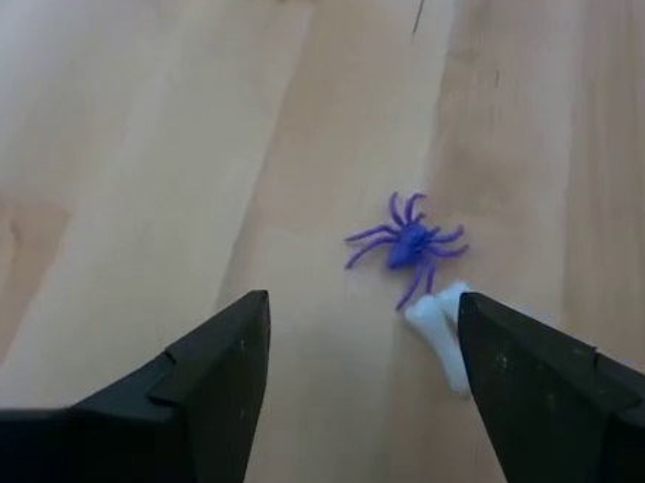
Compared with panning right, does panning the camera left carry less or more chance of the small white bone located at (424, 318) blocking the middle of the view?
less
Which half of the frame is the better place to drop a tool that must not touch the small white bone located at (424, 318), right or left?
left
